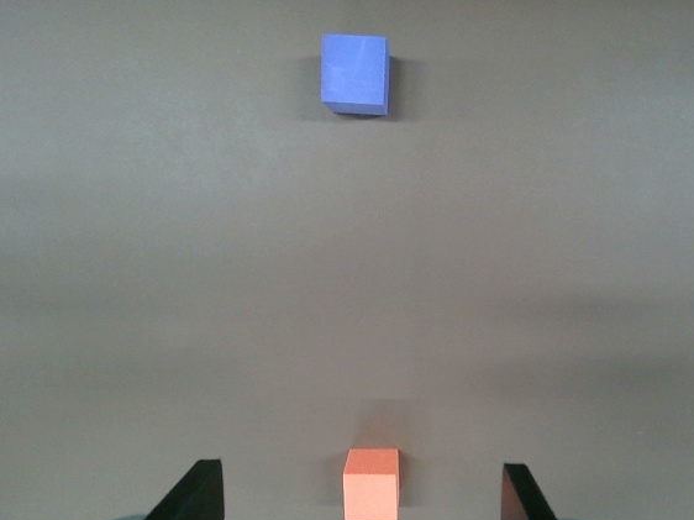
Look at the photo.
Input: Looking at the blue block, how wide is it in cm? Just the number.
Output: 6.2
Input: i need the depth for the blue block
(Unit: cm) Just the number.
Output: 44.4
